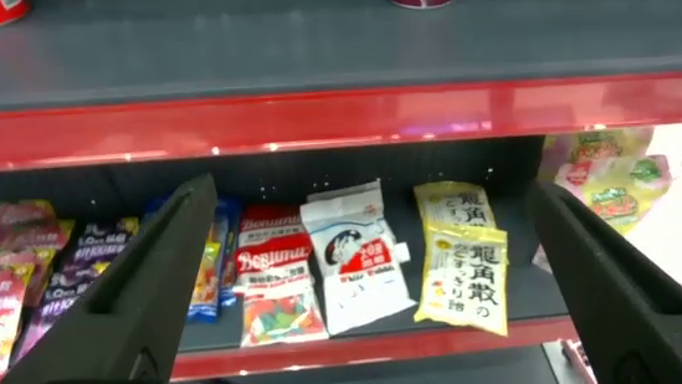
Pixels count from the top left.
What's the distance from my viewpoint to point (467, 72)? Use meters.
around 0.299 meters
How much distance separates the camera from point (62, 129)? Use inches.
around 11.4 inches
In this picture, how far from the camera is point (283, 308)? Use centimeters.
around 60.0 centimeters
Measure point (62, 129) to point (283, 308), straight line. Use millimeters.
around 396 millimeters
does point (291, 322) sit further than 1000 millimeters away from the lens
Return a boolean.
false
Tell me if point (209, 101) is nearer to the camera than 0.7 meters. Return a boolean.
true
